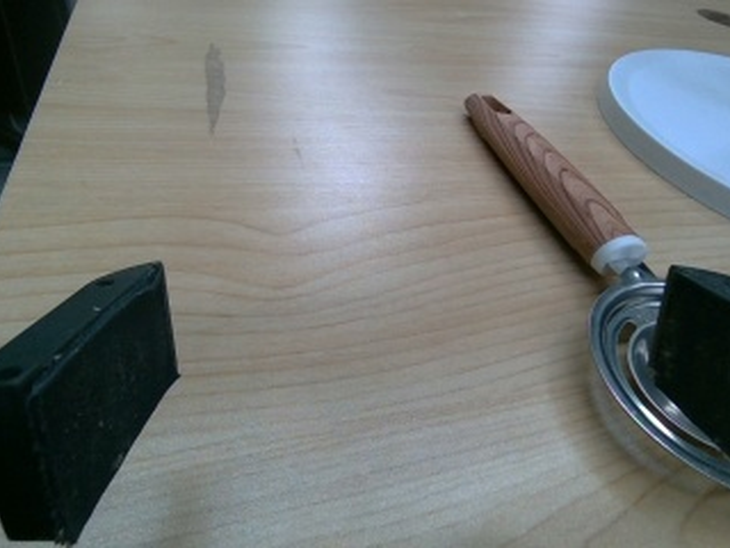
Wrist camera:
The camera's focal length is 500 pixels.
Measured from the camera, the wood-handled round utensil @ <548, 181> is 19.2 cm away.
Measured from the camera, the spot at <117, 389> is 7.2 cm away.
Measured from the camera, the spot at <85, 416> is 6.4 cm away.
